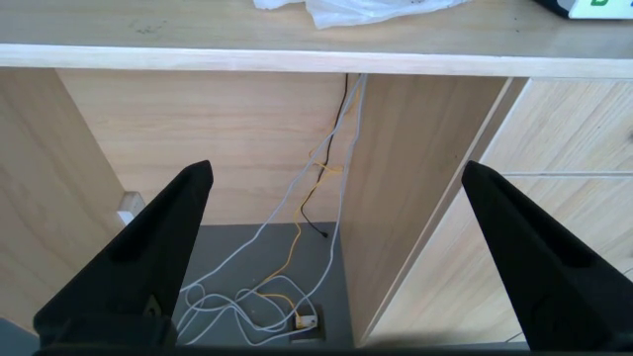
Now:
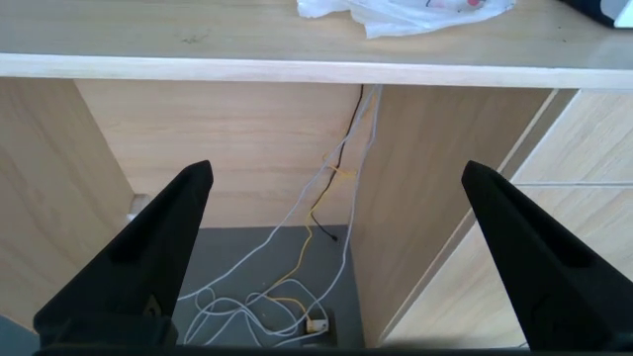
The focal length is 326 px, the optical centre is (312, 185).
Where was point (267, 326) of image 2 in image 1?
[256, 322]
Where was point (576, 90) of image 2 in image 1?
[528, 79]
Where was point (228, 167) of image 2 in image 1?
[217, 165]
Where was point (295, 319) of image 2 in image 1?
[284, 315]
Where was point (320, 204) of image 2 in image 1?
[310, 201]
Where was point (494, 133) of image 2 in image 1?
[458, 123]
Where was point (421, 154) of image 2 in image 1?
[399, 148]
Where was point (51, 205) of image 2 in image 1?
[37, 200]
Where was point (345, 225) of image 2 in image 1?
[334, 222]
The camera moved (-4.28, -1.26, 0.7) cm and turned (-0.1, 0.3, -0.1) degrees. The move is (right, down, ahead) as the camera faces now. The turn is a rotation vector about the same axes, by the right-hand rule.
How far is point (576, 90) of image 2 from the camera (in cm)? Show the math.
Match in image 1: (528, 79)
Lens distortion: small
With the camera's turn undone = (528, 79) rotated by (0.1, -0.3, 0.1) degrees = (526, 79)
Shift in x = 526 - 576 = -50 px
Pixels from centre = 526 - 312 = 214 px
Depth = (focal length * move right - pixels from centre * move ahead) / shift = (326 * (-4.28) - 214 * 0.7) / (-50) = (-1395.28 - 149.8) / (-50) = -1545.08 / (-50) = 30.9 cm
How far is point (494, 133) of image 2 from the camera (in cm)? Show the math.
Match in image 1: (458, 123)
Lens distortion: small
With the camera's turn undone = (458, 123) rotated by (0.1, -0.3, 0.1) degrees = (456, 123)
Shift in x = 456 - 494 = -38 px
Pixels from centre = 456 - 312 = 144 px
Depth = (focal length * move right - pixels from centre * move ahead) / shift = (326 * (-4.28) - 144 * 0.7) / (-38) = (-1395.28 - 100.8) / (-38) = -1496.08 / (-38) = 39.4 cm
